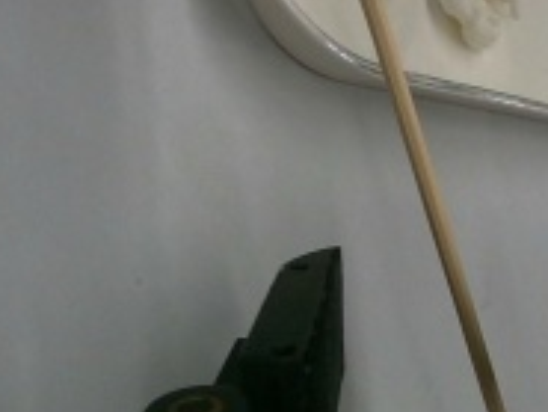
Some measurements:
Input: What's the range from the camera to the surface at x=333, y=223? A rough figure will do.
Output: The distance from the camera to the surface at x=333, y=223 is 140 mm.
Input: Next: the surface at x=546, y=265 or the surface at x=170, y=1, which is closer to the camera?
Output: Between the surface at x=546, y=265 and the surface at x=170, y=1, the one that comes first in depth is the surface at x=170, y=1.
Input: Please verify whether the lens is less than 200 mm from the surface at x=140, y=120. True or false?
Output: True.
